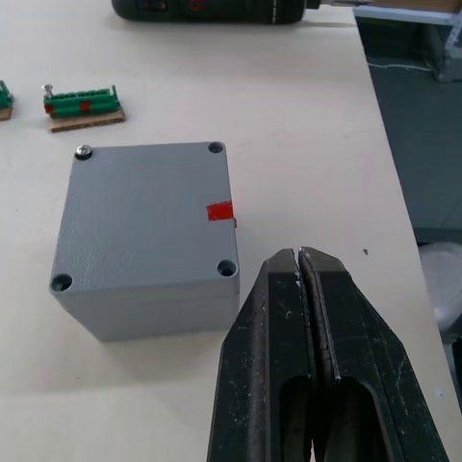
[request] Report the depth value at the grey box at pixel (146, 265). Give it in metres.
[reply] 0.148 m
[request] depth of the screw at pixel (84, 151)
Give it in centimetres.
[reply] 17.6 cm
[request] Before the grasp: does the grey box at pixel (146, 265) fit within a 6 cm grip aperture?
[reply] no
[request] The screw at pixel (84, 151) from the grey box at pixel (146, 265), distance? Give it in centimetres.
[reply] 6.9 cm
